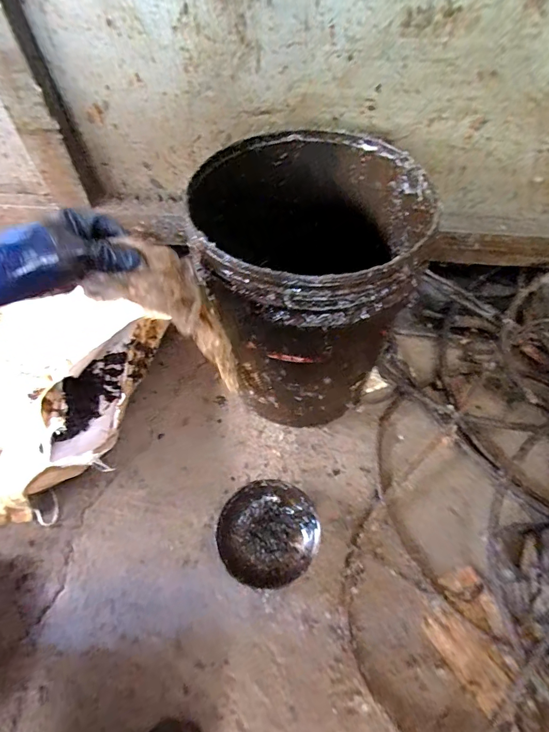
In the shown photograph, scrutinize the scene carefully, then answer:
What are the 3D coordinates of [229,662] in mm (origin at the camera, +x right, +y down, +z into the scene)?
(-59, 388, 520)

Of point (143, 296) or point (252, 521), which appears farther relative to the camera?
point (252, 521)

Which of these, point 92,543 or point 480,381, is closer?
point 92,543

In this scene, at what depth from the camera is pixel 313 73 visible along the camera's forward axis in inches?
23.92

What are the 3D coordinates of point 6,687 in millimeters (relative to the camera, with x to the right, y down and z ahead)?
(-350, 421, 520)

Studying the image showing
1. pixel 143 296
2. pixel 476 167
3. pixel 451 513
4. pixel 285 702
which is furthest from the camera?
pixel 476 167

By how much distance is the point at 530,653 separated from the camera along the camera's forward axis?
50.0cm

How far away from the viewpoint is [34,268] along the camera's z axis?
36.3 centimetres

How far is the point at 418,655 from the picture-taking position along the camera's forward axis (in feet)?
1.729

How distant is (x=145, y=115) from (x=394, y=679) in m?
0.931

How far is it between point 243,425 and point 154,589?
285 millimetres

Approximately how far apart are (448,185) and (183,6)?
0.510 meters

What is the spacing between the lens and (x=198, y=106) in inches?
26.35

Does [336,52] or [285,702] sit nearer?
[285,702]

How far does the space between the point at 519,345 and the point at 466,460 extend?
0.906 feet

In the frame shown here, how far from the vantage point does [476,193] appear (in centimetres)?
74.1

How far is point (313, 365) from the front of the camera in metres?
0.524

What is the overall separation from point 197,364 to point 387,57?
59.7 cm

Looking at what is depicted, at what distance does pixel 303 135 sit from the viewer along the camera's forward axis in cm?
55.8

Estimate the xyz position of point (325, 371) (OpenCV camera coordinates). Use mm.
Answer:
(70, 8, 544)

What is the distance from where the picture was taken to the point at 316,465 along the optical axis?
2.206 ft

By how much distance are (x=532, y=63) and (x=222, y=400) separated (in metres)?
0.706

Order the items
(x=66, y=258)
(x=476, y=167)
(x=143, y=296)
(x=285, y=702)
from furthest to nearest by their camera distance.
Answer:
(x=476, y=167)
(x=285, y=702)
(x=143, y=296)
(x=66, y=258)
